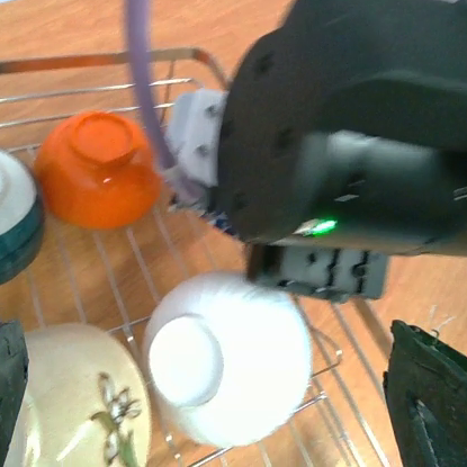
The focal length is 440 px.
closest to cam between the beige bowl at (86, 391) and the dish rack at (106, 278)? The beige bowl
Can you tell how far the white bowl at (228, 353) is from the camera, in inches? 10.1 in
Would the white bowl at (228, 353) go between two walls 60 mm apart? No
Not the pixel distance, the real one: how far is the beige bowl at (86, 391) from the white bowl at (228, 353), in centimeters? 8.2 cm
